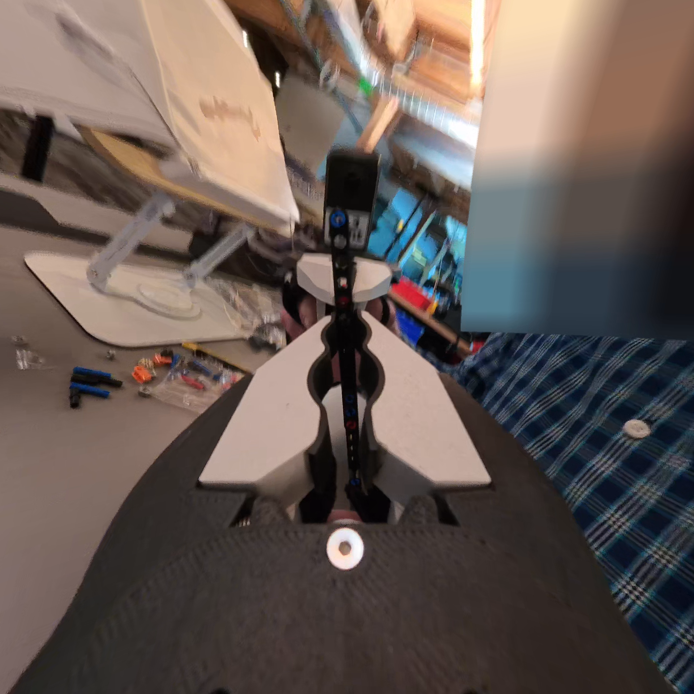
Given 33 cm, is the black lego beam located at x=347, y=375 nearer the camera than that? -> Yes.
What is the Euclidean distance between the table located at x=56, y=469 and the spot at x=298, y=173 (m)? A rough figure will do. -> Approx. 0.60 m.
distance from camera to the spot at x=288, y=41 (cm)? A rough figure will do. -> Approx. 477 cm.
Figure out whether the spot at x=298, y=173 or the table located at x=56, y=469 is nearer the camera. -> The table located at x=56, y=469.
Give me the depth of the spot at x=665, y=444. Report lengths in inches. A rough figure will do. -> Approx. 7 in.
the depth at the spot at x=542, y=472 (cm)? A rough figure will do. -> Approx. 7 cm.
